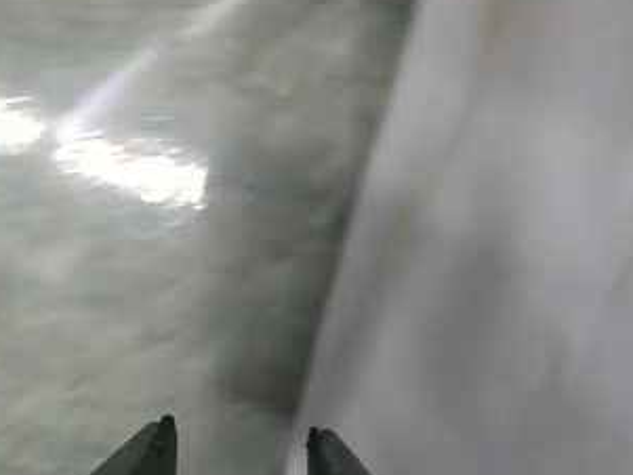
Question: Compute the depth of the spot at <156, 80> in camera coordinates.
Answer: approx. 14.3 cm

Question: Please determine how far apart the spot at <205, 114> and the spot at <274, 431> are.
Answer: approx. 6.6 cm

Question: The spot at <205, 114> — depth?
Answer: approx. 14.5 cm

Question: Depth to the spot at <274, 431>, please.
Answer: approx. 16.8 cm

